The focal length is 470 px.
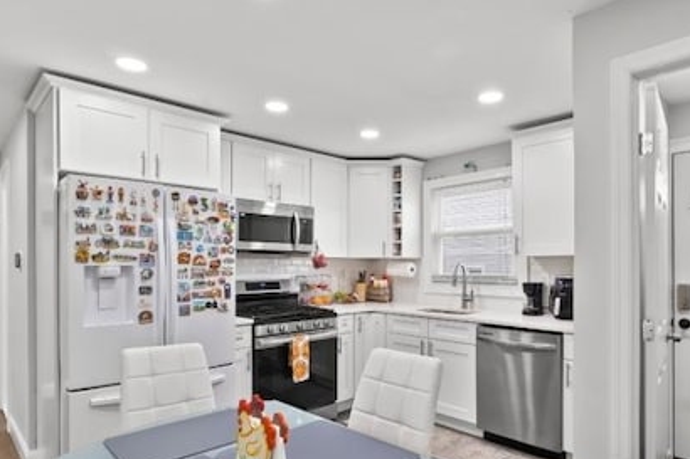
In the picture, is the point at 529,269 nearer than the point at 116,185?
No

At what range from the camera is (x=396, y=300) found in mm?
4983

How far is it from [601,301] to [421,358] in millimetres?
781

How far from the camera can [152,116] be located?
3.11m

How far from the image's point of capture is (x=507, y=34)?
226cm

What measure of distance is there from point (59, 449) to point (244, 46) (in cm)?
241

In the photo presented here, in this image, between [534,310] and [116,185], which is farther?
[534,310]

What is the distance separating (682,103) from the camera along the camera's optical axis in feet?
10.0

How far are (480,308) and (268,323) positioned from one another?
1.95 meters

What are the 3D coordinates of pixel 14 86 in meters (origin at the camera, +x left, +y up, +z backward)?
(1.98, 0.85, -3.04)

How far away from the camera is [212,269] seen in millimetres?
3125

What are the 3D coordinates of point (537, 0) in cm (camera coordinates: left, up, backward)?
(-80, 94, -197)

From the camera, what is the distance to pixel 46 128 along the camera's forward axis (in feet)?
9.76

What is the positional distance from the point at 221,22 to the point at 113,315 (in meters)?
1.70

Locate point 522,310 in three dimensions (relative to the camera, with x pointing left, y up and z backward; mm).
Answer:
(-1513, -693, -3859)

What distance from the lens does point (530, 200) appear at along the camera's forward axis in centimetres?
362

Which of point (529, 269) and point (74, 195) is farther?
point (529, 269)

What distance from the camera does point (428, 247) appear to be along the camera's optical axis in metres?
4.70

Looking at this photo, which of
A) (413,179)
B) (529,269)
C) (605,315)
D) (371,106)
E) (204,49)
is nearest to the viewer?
(605,315)

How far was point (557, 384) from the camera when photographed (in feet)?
9.85

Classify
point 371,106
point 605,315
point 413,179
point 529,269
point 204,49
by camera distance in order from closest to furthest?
point 605,315, point 204,49, point 371,106, point 529,269, point 413,179

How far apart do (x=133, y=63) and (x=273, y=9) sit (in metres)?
0.98

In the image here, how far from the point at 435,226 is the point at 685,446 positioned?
268 centimetres
